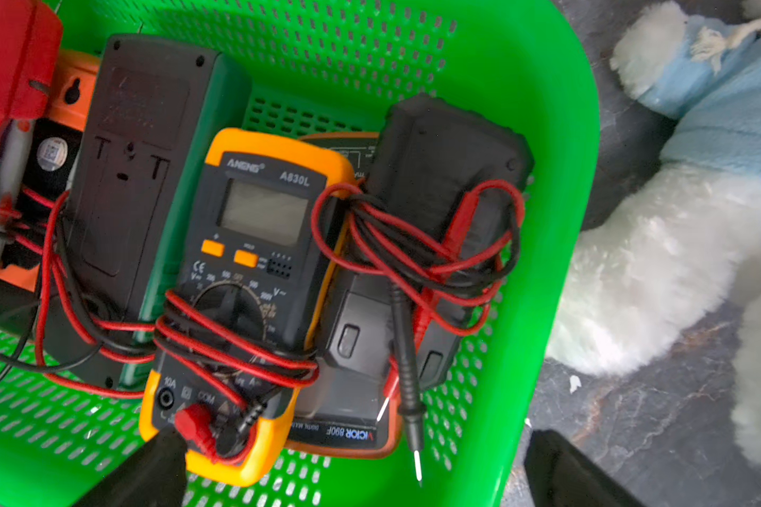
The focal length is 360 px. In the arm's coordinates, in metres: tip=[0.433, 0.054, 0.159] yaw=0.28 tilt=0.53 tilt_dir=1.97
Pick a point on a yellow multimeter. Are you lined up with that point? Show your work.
Yellow multimeter: at (256, 272)
Going straight down, the gripper lands at: (376, 371)
Gap right in the picture ≈ -0.052 m
Gap up in the picture ≈ 0.041 m
Picture right, in the arm's axes = (cos(yaw), sin(yaw)) = (cos(0.28), sin(0.28)) = (0.961, 0.276)
Picture up, in the arm's axes = (-sin(yaw), cos(yaw)) = (-0.276, 0.961)
Move = gap right · picture right + gap up · picture up = -0.052 · (0.961, 0.276) + 0.041 · (-0.276, 0.961) = (-0.061, 0.025) m
Target = tip + move = (0.433, 0.054) + (-0.061, 0.025) = (0.372, 0.079) m
Length of the move = √((-0.061)² + 0.025²) = 0.066 m
Lined up (within 0.02 m)? 0.066 ≥ 0.02, so no
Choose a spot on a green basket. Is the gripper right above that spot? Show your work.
Green basket: at (355, 17)
Going straight down, the gripper lands at: (376, 371)
Gap right in the picture ≈ -0.012 m
Gap up in the picture ≈ 0.158 m
Picture right, in the arm's axes = (cos(yaw), sin(yaw)) = (cos(0.28), sin(0.28)) = (0.961, 0.276)
Picture up, in the arm's axes = (-sin(yaw), cos(yaw)) = (-0.276, 0.961)
Move = gap right · picture right + gap up · picture up = -0.012 · (0.961, 0.276) + 0.158 · (-0.276, 0.961) = (-0.055, 0.149) m
Target = tip + move = (0.433, 0.054) + (-0.055, 0.149) = (0.378, 0.203) m
Length of the move = √((-0.055)² + 0.149²) = 0.159 m
Lined up (within 0.02 m)? 0.159 ≥ 0.02, so no
